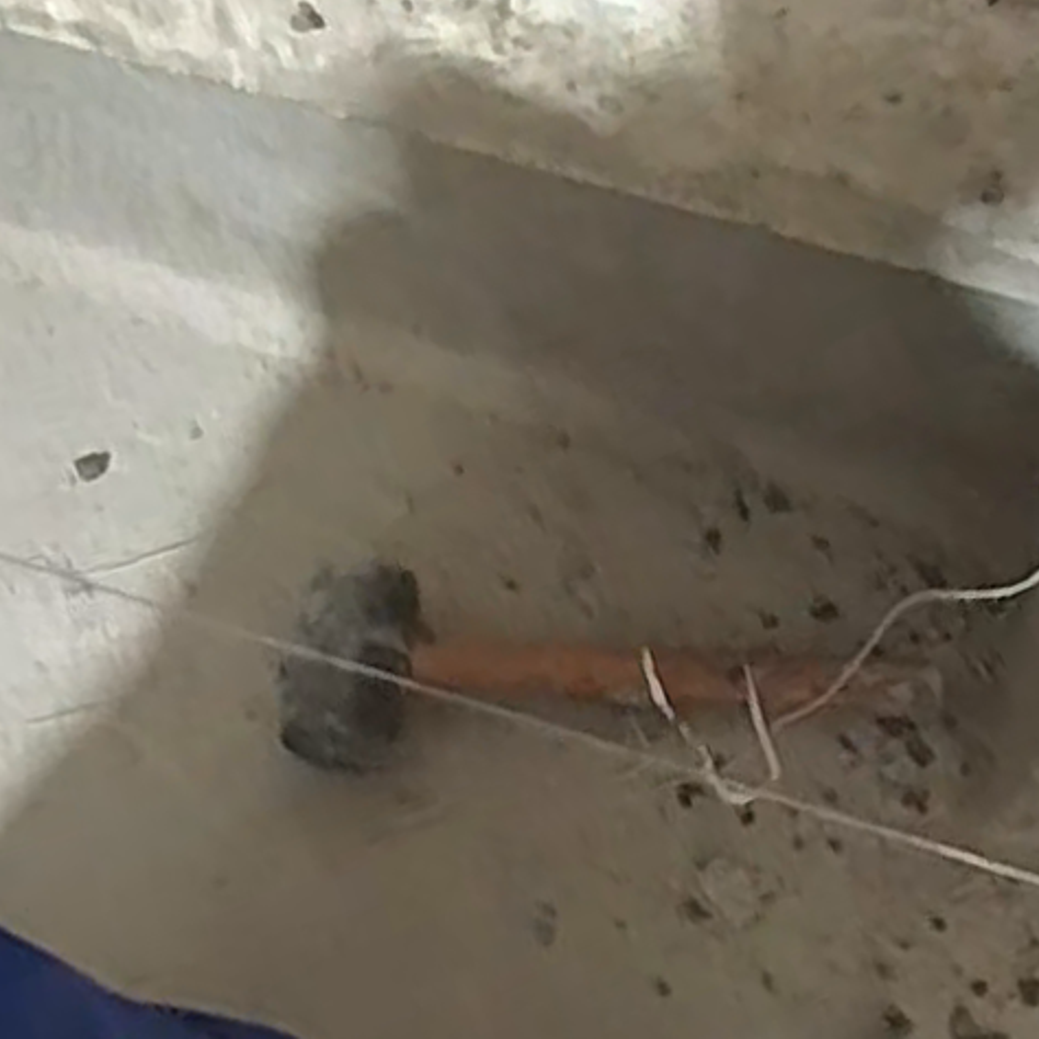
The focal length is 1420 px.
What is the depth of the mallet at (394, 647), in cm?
73.2
